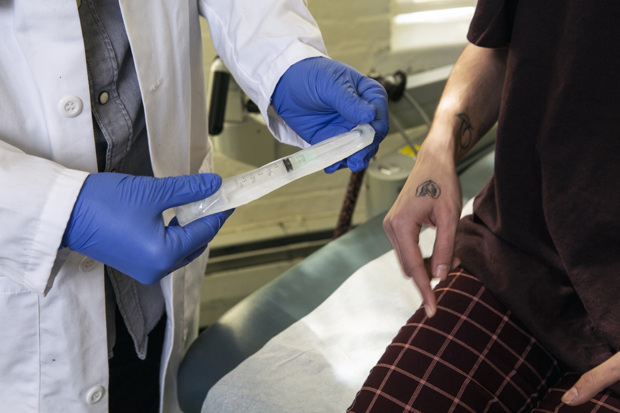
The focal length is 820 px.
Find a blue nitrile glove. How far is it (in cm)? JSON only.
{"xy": [140, 223], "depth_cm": 73.9}
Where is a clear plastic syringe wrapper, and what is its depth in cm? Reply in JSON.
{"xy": [276, 173], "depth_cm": 78.9}
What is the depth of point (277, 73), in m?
0.868
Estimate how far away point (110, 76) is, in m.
0.809
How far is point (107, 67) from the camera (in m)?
0.805
